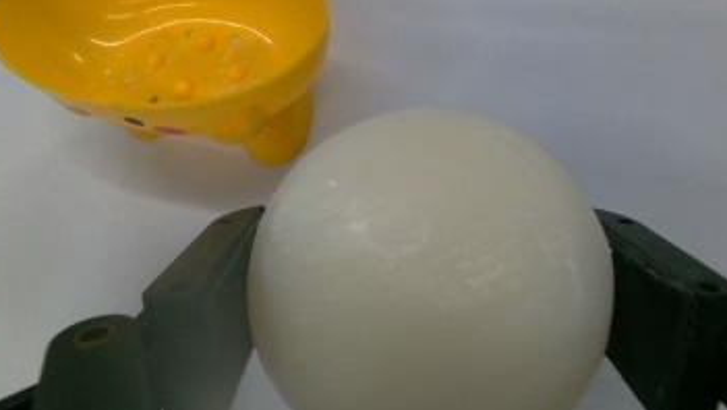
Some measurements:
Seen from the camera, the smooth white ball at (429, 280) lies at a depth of 6.5 cm.
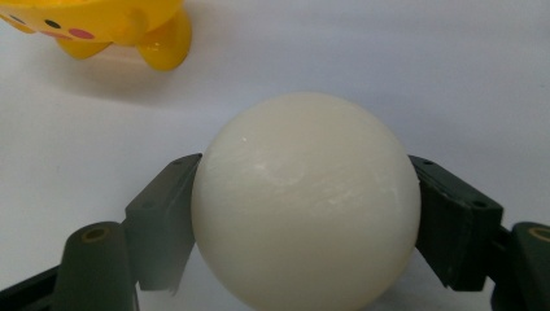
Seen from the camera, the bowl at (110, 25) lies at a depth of 12.4 cm.
